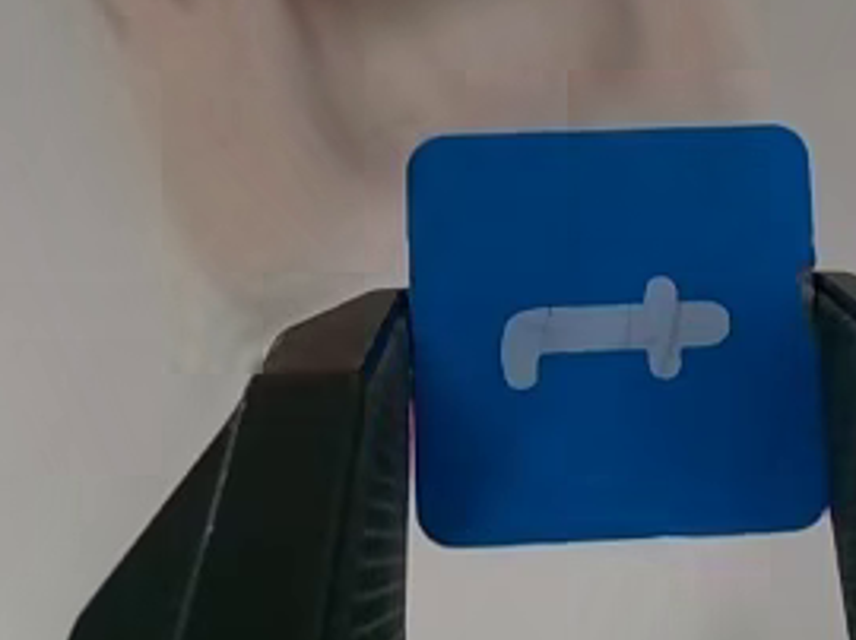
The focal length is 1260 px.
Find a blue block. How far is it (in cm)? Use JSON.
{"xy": [613, 346], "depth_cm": 9.7}
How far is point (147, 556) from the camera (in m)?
0.067
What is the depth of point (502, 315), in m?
0.097
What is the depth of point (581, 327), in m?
0.097
